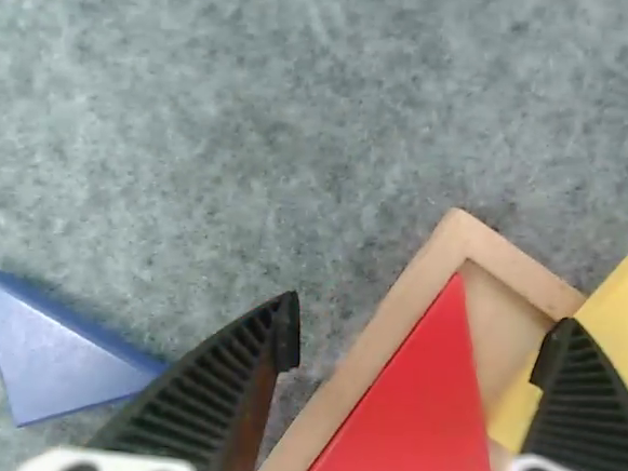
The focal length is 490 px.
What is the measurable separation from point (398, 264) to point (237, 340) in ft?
0.18

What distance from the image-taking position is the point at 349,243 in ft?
0.47

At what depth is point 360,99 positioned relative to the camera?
142 millimetres

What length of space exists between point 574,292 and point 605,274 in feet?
0.04

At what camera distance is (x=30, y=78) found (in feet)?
0.49

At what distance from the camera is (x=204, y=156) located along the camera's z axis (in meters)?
0.15

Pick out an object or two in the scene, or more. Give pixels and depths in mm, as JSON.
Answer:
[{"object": "red triangle", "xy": [406, 426], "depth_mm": 140}]

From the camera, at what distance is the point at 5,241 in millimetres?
151

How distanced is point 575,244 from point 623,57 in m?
0.06

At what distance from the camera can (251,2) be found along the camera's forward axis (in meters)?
0.14

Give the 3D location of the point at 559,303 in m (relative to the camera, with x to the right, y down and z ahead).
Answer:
(0.069, 0.019, 0.136)

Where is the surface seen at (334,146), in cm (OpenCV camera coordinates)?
(0.6, -2.6, 14.3)

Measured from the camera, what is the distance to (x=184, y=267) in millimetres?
147

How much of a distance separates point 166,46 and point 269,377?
10.1 cm

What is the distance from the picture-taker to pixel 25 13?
0.15 m
